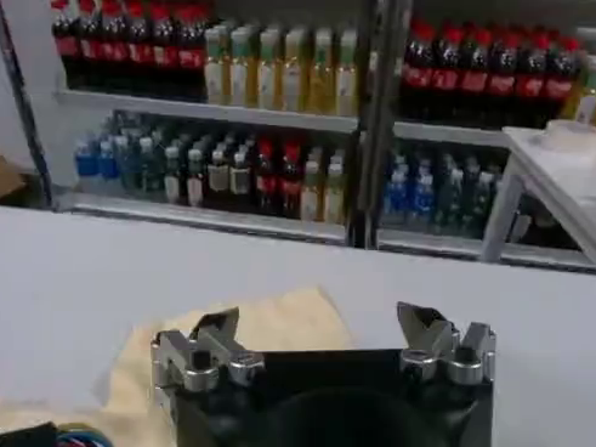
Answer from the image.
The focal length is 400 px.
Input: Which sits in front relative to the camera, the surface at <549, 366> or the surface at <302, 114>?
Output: The surface at <549, 366>
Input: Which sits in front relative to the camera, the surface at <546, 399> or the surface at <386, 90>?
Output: The surface at <546, 399>
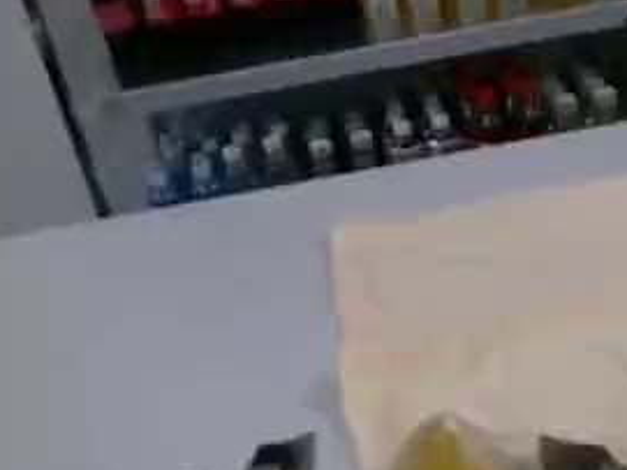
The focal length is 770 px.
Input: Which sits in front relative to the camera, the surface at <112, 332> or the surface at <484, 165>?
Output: The surface at <112, 332>
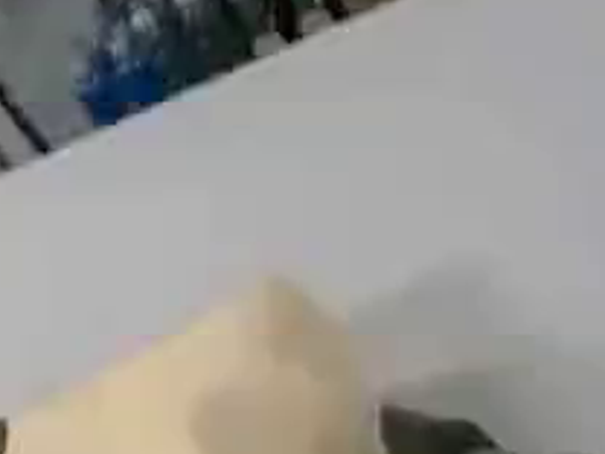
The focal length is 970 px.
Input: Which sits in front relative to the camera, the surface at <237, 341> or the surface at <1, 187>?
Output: The surface at <237, 341>
